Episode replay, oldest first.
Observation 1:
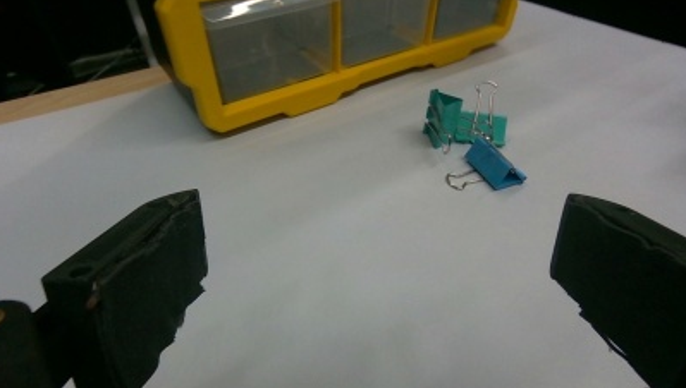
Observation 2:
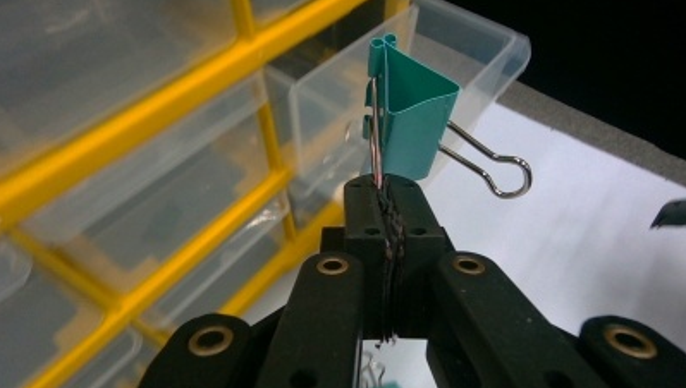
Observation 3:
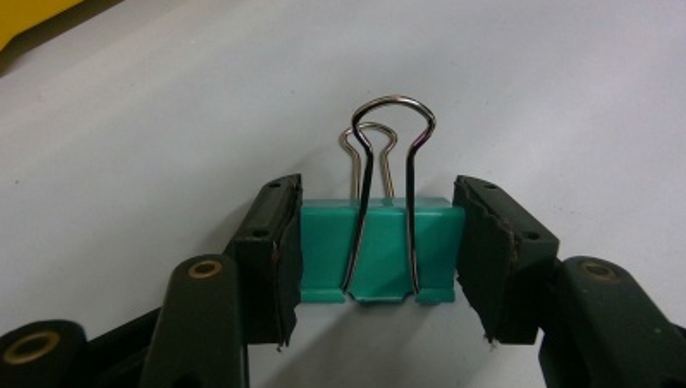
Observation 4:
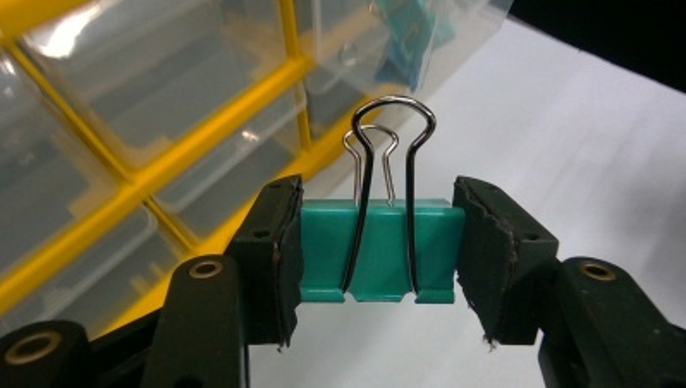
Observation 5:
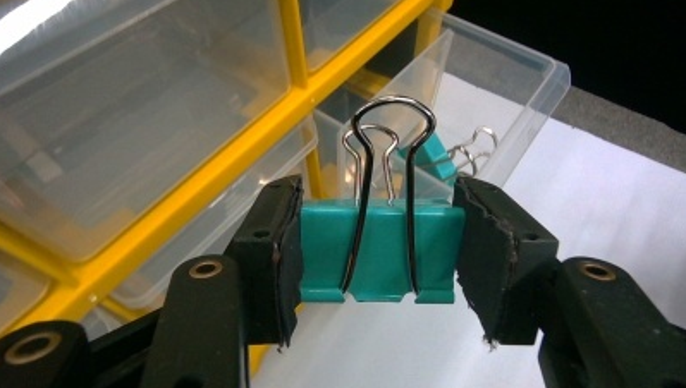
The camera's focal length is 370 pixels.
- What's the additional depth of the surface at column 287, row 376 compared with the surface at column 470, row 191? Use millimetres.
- 204 mm
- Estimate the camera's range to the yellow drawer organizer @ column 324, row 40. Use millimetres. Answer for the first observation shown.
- 337 mm
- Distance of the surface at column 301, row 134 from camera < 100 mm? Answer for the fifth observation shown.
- No
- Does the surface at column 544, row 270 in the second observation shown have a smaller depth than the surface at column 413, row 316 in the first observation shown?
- No
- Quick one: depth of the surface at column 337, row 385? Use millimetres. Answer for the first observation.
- 185 mm
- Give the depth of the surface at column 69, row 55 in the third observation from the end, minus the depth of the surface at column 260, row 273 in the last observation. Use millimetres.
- 50 mm
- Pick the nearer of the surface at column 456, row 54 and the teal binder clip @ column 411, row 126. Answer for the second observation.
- The teal binder clip @ column 411, row 126
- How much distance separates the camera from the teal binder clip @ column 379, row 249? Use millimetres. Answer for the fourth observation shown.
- 96 mm
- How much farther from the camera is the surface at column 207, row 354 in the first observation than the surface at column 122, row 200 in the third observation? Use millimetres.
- 82 mm
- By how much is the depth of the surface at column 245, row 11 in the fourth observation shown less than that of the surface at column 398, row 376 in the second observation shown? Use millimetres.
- 99 mm
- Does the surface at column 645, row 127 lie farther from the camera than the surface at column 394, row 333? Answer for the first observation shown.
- Yes
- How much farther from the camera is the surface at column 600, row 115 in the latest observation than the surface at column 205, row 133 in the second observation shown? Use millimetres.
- 1044 mm
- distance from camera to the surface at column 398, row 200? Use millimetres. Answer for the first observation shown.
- 275 mm
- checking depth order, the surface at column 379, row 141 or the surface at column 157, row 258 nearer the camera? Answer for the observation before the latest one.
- The surface at column 157, row 258
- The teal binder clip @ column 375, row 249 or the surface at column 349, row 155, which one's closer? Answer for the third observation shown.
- The teal binder clip @ column 375, row 249
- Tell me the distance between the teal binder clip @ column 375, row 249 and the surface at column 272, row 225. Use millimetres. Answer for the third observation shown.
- 27 mm
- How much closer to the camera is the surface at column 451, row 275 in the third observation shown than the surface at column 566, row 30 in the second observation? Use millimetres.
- 1008 mm
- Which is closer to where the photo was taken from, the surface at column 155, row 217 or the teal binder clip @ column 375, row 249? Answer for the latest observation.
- The teal binder clip @ column 375, row 249
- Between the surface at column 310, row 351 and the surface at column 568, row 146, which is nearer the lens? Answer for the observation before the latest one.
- The surface at column 310, row 351
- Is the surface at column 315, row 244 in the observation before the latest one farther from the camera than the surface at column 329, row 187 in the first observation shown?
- No
